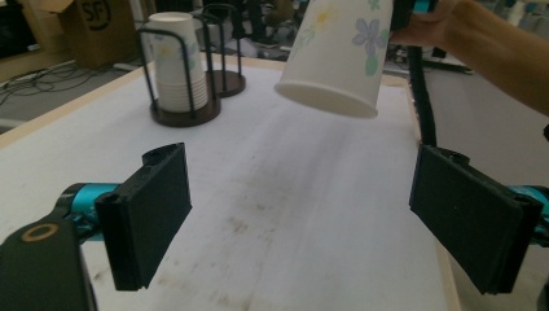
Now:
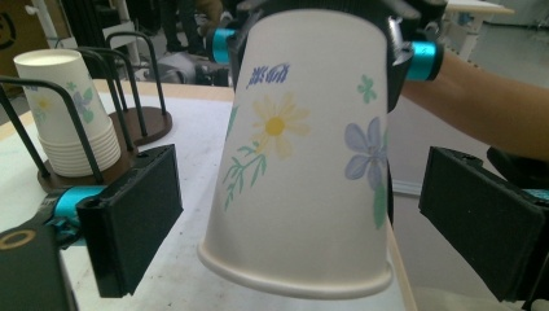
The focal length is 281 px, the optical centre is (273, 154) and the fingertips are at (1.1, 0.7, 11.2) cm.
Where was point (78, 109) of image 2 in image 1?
[187, 56]
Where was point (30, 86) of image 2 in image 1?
[159, 35]
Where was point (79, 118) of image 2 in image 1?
[187, 63]
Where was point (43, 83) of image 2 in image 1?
[169, 33]
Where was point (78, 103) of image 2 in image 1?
[187, 52]
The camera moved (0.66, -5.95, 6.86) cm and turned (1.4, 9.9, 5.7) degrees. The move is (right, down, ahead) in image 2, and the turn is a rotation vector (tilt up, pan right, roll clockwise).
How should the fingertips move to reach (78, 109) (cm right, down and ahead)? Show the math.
Same point in image 1: (187, 56)
Lens distortion: small
With the camera's turn undone = (187, 56) rotated by (-1.4, -9.9, -5.7) degrees = (121, 69)
Shift in x = 121 - 78 = 43 px
Pixels from centre = 121 - 273 = -152 px
Depth = (focal length * move right - pixels from centre * move ahead) / shift = (281 * 0.66 - (-152) * 6.86) / 43 = (185.46 - (-1042.72)) / 43 = 1228.18 / 43 = 28.6 cm
Right of the camera ~ -20.0 cm
Down from the camera ~ -4.6 cm
From the fingertips = (right, down, depth) - fingertips = (-20.0, -4.6, 28.6) - (1.1, 0.7, 11.2) = (-21.1, -5.3, 17.4) cm
Between the fingers? no
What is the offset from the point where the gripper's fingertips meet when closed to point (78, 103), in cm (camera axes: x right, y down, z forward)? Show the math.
Same point in image 1: (187, 52)
Lens distortion: small
With the camera's turn undone = (187, 52) rotated by (-1.4, -9.9, -5.7) degrees = (121, 64)
Shift in x = 121 - 78 = 43 px
Pixels from centre = 121 - 273 = -152 px
Depth = (focal length * move right - pixels from centre * move ahead) / shift = (281 * 0.66 - (-152) * 6.86) / 43 = (185.46 - (-1042.72)) / 43 = 1228.18 / 43 = 28.6 cm
Right of the camera ~ -20.0 cm
Down from the camera ~ -5.3 cm
From the fingertips = (right, down, depth) - fingertips = (-20.0, -5.3, 28.6) - (1.1, 0.7, 11.2) = (-21.1, -6.0, 17.4) cm
Between the fingers? no
